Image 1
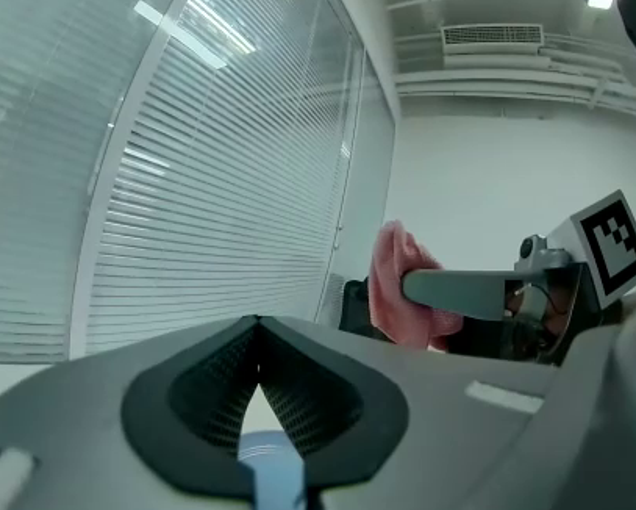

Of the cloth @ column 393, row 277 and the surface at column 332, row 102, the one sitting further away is the surface at column 332, row 102.
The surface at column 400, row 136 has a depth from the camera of 7.8ft.
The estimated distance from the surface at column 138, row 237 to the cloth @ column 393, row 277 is 1.5ft.
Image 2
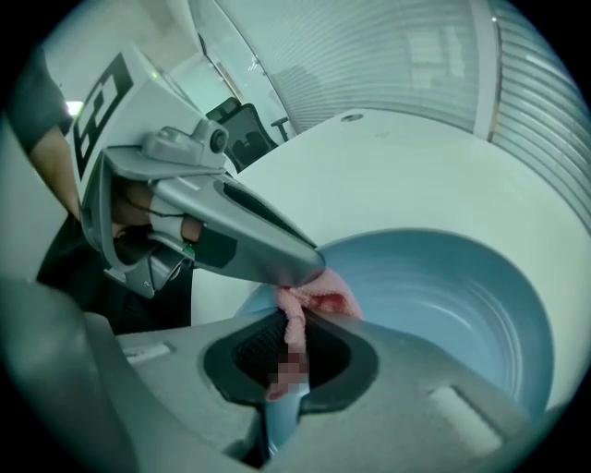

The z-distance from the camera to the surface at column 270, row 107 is 3.1ft.
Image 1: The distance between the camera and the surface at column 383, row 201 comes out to 7.3ft.
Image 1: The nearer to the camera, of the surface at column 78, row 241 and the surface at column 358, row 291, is the surface at column 78, row 241.
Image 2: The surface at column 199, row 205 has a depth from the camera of 0.2ft.
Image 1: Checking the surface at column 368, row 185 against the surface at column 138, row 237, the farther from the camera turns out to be the surface at column 368, row 185.
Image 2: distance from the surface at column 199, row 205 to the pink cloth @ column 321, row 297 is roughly 0.3ft
